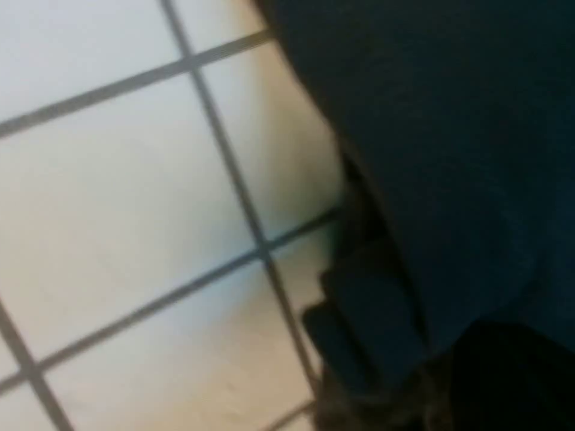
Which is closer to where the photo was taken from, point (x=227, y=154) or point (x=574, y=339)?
Point (x=227, y=154).
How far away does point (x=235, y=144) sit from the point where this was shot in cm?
10.2 centimeters.
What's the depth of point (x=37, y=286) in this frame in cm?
8.9 centimeters.
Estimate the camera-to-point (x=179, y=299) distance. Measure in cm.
10.1 centimeters.
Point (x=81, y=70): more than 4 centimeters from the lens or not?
Yes.
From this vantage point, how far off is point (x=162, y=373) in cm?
10.2 centimeters.
